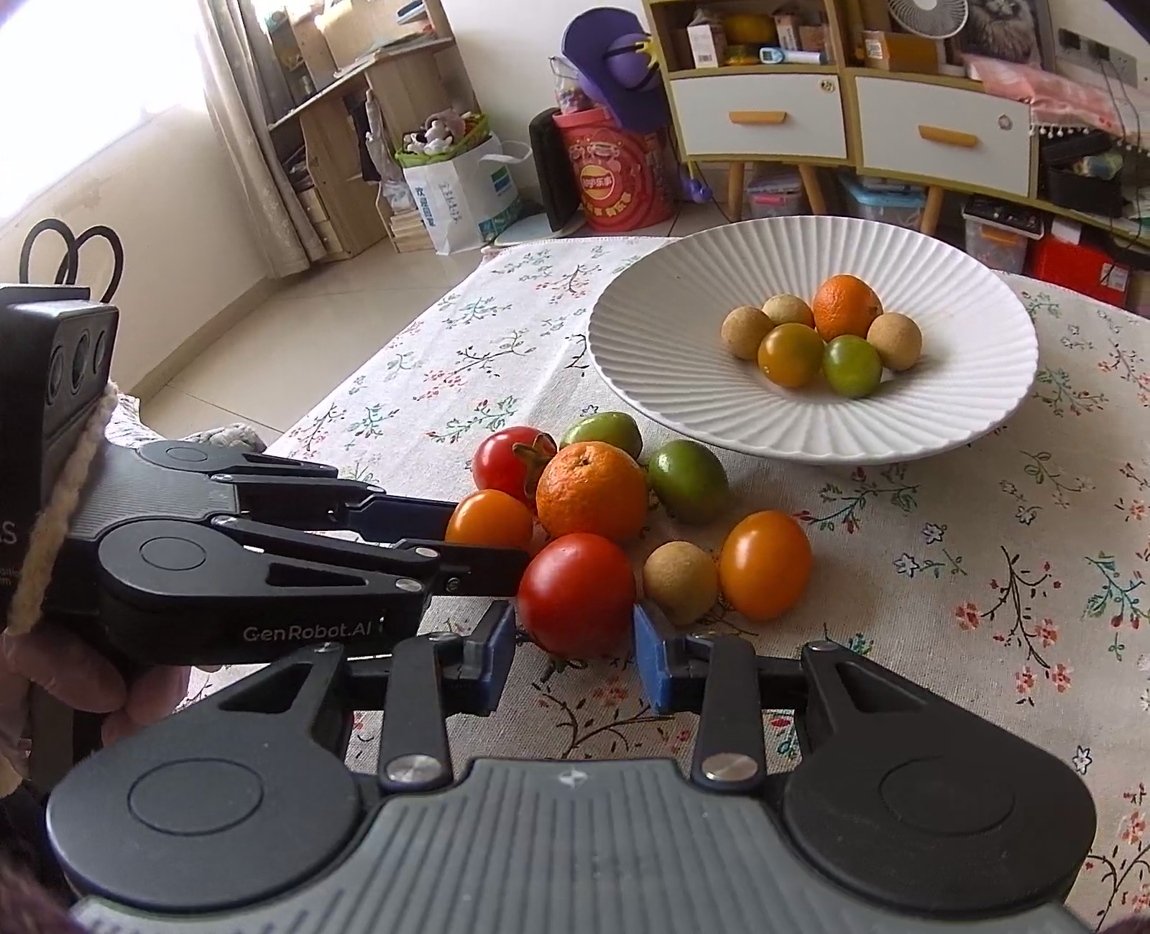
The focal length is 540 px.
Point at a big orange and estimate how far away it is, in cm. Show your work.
Position in the image: (593, 488)
Endpoints: (537, 486), (647, 494)
Apparent size = sqrt((647 - 537)^2 + (494 - 486)^2) = 110 px
Physical size: about 3.8 cm
Depth = focal length * physical size / apparent size = 540 * 3.8 / 110 = 18.7 cm
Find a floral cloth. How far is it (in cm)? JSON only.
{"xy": [988, 569], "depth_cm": 14.1}
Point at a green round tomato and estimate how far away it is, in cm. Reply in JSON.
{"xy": [852, 364], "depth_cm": 19.0}
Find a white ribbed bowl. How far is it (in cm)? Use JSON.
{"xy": [652, 332], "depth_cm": 23.9}
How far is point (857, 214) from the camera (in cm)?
91.7
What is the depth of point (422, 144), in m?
1.22
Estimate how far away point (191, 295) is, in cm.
164.6
